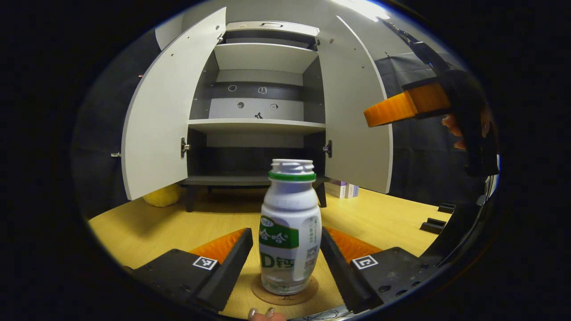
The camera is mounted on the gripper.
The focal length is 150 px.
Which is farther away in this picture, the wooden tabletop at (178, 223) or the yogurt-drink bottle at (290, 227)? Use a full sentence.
In this photo, of the wooden tabletop at (178, 223) and the yogurt-drink bottle at (290, 227), the more distant one is the wooden tabletop.
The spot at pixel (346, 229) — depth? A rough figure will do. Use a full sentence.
The range from the camera to the spot at pixel (346, 229) is 325 millimeters.
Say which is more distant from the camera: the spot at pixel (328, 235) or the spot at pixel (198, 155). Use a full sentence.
For the spot at pixel (328, 235) versus the spot at pixel (198, 155), the deeper object is the spot at pixel (198, 155).
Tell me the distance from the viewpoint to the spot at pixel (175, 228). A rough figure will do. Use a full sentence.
The spot at pixel (175, 228) is at a depth of 266 millimeters.
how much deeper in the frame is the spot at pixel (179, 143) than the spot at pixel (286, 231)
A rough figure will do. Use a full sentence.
Along the optical axis, the spot at pixel (179, 143) is offset behind the spot at pixel (286, 231) by 224 millimeters.
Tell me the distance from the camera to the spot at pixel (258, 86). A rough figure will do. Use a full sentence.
From the viewpoint of this photo, the spot at pixel (258, 86) is 663 millimeters away.
